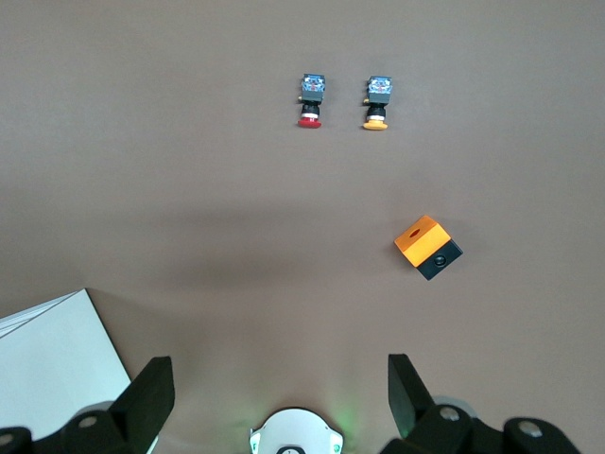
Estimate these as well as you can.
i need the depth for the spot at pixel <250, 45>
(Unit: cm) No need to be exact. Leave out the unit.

59

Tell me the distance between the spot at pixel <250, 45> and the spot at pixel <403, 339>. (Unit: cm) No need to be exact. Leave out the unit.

58

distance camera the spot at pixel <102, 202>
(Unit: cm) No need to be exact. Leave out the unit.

66

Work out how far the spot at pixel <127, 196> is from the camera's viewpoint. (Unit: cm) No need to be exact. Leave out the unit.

65

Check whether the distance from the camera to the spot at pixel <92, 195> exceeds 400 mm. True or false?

True

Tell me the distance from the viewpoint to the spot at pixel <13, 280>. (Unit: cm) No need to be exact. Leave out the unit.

70

